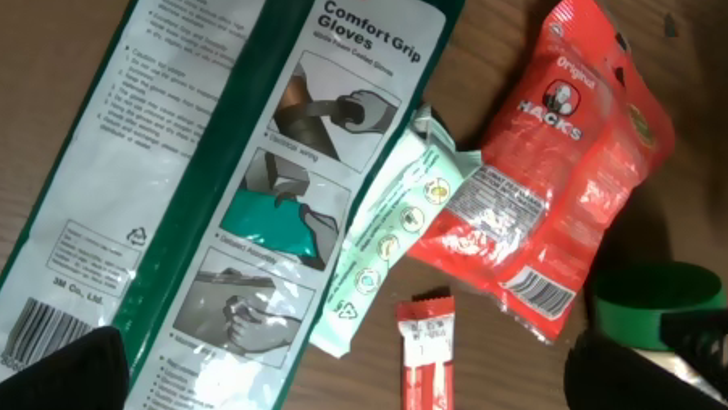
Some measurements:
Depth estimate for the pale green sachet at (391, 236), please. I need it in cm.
25.7 cm.
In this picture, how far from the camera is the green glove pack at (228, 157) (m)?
0.226 m.
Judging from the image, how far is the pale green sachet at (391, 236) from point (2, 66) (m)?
0.189 m.
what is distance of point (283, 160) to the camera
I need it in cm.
22.7 cm.
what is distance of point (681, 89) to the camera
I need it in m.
0.336 m.
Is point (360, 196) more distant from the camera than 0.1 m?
Yes.
